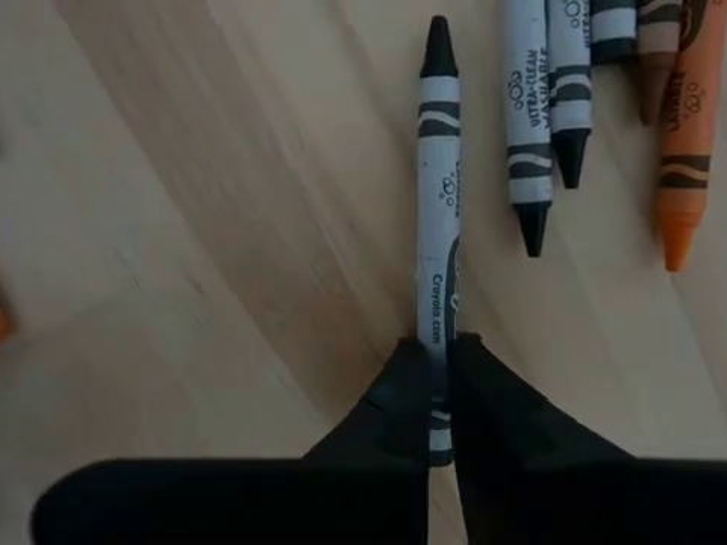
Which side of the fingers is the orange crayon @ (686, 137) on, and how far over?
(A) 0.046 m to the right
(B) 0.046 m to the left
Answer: A
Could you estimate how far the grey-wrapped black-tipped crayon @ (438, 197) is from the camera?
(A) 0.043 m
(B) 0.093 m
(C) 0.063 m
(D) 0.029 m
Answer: B
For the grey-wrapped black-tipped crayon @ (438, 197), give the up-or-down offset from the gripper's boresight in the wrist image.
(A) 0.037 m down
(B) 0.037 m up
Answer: B
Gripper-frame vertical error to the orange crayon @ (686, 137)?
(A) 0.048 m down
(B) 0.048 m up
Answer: B
